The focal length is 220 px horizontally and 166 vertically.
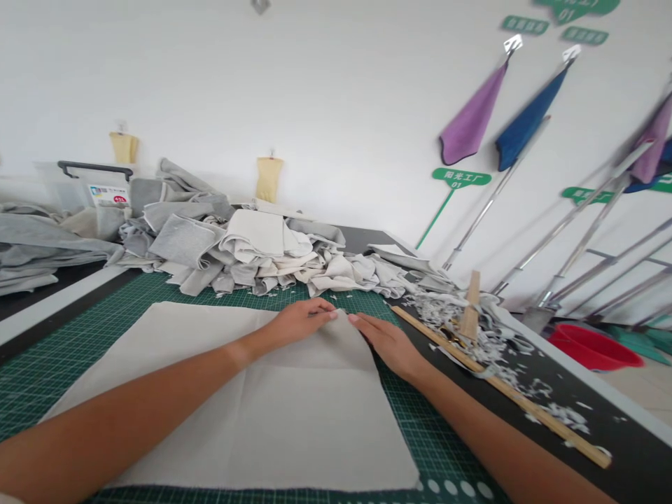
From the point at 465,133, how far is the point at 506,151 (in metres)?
0.245

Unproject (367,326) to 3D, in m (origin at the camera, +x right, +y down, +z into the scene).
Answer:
(0.049, 0.162, 0.376)

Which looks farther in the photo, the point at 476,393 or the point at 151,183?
the point at 151,183

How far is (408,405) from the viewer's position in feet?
1.085

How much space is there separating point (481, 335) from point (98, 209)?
102.3 centimetres

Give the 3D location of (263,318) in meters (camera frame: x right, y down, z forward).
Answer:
(-0.142, 0.174, 0.406)

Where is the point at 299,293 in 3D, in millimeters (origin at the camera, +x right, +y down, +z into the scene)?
(-91, 137, 526)

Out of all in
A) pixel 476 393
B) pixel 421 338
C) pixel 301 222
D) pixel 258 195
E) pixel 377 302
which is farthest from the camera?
pixel 258 195

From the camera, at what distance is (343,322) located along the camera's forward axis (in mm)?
405

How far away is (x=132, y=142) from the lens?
894mm

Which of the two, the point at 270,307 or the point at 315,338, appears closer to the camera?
the point at 315,338

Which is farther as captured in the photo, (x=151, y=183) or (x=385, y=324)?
(x=151, y=183)

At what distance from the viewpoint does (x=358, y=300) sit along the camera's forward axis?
561 mm

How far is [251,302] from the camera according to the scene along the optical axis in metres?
0.450

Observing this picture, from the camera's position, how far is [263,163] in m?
1.039

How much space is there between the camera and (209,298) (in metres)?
0.426

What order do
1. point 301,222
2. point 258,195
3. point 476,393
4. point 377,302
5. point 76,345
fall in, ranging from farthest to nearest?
1. point 258,195
2. point 301,222
3. point 377,302
4. point 476,393
5. point 76,345

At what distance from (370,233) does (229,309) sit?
3.389 feet

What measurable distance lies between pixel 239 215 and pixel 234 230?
0.090 metres

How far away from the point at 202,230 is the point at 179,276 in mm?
158

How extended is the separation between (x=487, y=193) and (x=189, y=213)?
1566 millimetres

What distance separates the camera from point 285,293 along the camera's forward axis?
51.2 cm

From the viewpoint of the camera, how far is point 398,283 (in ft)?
2.109
